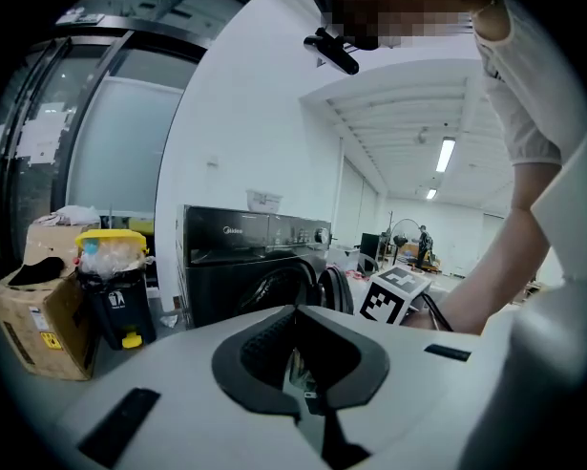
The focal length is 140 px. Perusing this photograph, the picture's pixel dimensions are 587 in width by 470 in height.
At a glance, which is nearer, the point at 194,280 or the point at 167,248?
the point at 194,280

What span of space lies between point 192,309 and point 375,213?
18.367 feet

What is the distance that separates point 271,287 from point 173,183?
102.7cm

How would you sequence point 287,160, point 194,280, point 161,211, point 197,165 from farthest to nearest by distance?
point 287,160, point 197,165, point 161,211, point 194,280

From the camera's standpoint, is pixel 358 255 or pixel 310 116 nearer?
pixel 310 116

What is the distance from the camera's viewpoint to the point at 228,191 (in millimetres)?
1135

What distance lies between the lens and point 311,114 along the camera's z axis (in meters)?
1.614

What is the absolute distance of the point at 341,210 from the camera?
113.81 inches

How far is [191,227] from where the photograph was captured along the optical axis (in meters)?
0.265

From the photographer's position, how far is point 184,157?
82.3 cm

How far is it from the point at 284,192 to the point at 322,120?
1.356 m

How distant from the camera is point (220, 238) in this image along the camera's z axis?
1.015 ft

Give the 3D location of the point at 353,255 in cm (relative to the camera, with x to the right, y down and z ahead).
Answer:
(85.2, 29.3, 193.7)

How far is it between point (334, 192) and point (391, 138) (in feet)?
5.128

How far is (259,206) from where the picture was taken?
59.6 centimetres

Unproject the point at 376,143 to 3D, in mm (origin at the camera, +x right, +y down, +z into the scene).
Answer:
(1685, -1841, 2375)

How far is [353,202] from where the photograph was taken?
3.272m

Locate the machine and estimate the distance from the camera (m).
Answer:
(246,250), 0.356 m

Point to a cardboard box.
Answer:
(35, 323)

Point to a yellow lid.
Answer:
[110, 234]
